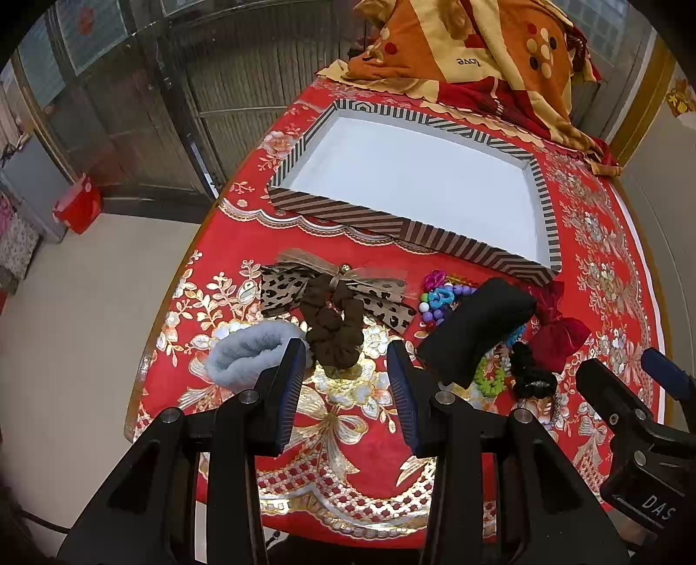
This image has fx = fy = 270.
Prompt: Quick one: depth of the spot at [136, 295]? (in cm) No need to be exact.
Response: 112 cm

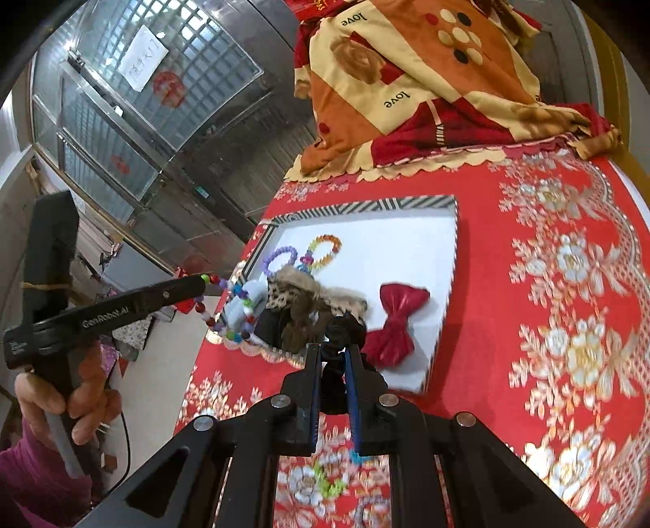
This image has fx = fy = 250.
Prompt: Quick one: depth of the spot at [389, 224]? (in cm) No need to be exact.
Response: 34 cm

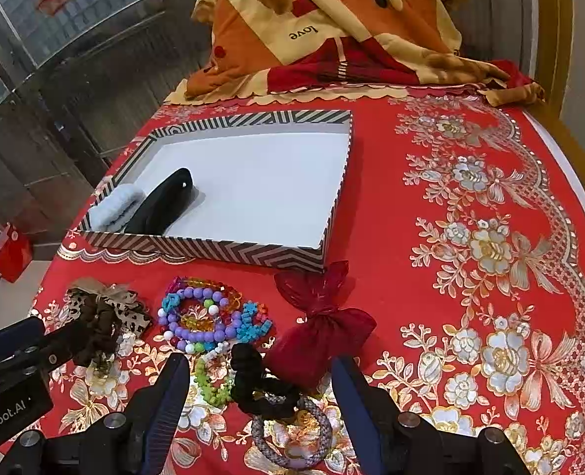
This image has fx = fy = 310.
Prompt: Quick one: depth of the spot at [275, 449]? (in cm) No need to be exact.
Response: 18 cm

